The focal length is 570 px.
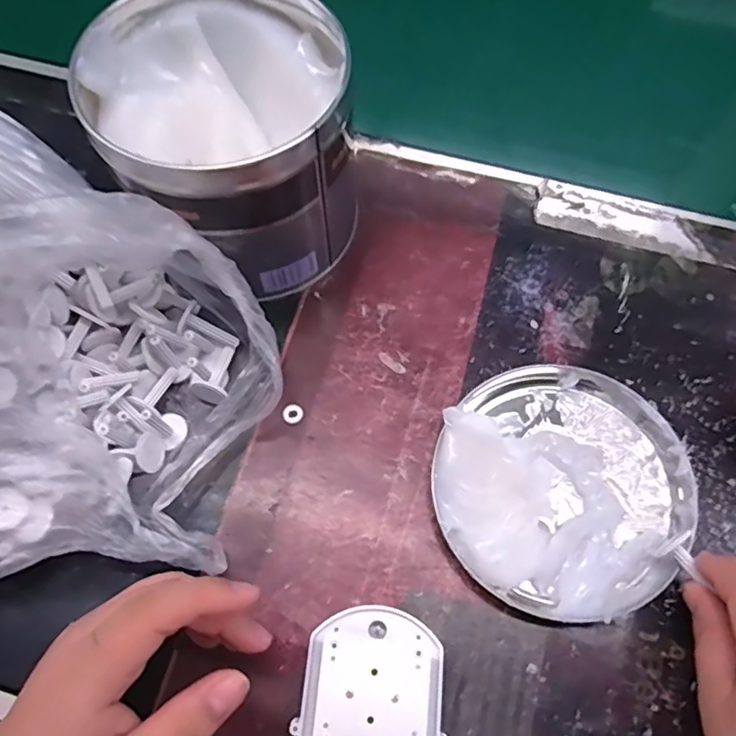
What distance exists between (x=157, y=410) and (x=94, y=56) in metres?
0.172

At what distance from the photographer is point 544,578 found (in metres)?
0.268

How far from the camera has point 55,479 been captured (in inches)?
10.54

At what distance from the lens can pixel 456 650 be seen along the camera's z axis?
25.8 cm

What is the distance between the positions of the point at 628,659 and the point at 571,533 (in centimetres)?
6.3

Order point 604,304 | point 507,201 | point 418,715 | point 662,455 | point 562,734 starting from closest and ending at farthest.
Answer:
point 418,715 → point 562,734 → point 662,455 → point 604,304 → point 507,201

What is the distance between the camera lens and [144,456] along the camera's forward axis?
0.944 ft

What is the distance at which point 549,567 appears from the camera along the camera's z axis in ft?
0.882

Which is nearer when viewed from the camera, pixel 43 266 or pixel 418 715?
pixel 418 715

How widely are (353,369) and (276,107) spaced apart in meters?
0.146

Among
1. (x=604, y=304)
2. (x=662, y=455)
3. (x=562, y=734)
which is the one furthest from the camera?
(x=604, y=304)

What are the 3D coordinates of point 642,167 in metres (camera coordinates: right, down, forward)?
(0.460, -0.330, 0.992)

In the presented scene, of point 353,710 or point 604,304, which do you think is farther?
point 604,304

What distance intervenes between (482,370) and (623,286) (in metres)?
0.104

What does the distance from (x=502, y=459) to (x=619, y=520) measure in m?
0.073

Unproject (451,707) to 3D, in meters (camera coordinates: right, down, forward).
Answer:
(0.038, 0.155, 0.247)

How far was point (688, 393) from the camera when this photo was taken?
0.316 m

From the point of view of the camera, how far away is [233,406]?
30.0 cm

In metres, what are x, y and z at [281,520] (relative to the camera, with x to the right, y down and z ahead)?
(-0.044, 0.079, 0.287)

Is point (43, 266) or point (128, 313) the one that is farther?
point (128, 313)

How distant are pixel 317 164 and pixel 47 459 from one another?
0.187m

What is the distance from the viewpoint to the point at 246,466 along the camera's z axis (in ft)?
0.980

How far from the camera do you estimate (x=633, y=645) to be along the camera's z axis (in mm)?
258
